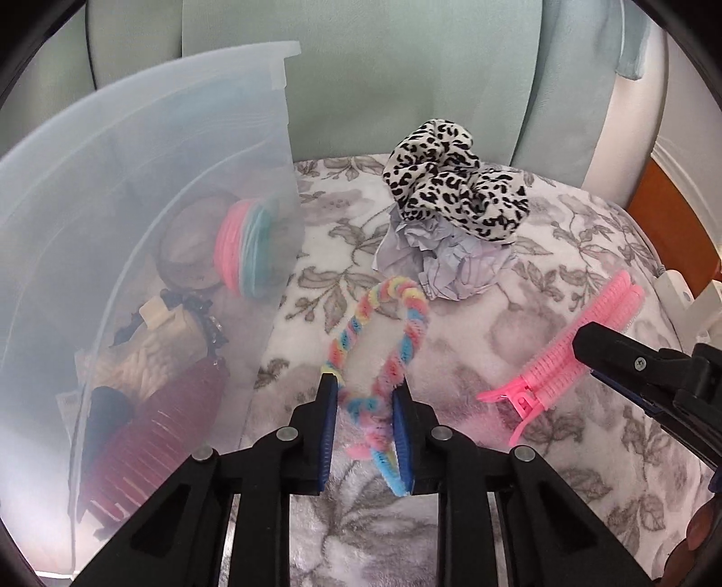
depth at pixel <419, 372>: 0.182 m
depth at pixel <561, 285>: 0.214 m
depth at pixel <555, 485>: 0.047 m
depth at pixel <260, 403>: 0.178 m
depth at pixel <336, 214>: 0.272 m
